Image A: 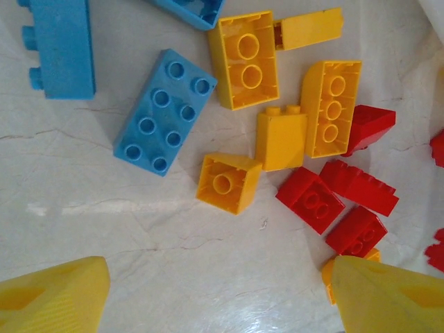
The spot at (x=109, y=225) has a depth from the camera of 17.8cm.
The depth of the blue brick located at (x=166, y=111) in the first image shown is 14.6cm.
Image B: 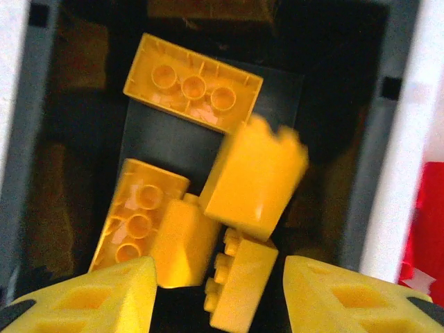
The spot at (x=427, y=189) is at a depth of 14.8cm.
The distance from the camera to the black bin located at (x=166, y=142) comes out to 16.1cm.
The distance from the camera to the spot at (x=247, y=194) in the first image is 17.6cm.
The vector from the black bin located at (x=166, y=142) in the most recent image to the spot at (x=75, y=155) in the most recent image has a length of 5.9cm.
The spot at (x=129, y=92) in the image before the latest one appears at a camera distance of 15.4cm.
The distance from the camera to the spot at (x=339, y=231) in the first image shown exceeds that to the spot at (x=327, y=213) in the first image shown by 3.5cm.
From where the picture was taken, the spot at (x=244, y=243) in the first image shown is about 22.5cm away.
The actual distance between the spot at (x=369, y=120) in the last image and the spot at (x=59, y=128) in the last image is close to 10.7cm.
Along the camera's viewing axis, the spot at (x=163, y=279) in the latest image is 12.8cm out.
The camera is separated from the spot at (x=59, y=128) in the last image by 9.6cm.
